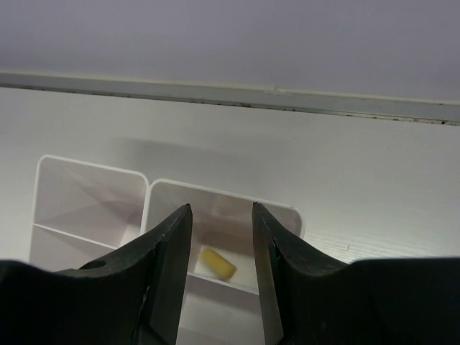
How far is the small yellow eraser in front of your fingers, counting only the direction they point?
1.3 in

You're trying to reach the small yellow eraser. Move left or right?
left

